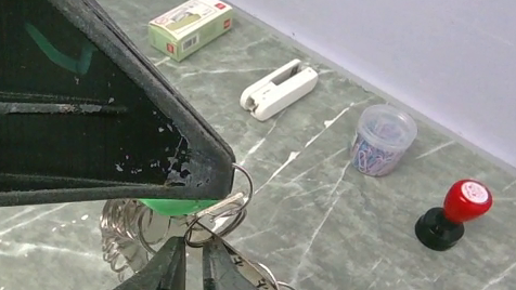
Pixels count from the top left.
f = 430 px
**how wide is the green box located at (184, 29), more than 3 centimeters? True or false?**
true

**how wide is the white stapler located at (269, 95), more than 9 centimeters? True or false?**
false

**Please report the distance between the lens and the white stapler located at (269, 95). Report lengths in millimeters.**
499 millimeters

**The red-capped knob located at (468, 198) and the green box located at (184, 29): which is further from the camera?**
the green box

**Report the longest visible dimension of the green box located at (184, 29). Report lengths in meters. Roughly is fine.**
0.12 meters

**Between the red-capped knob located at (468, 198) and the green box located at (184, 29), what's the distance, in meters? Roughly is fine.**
0.38 meters

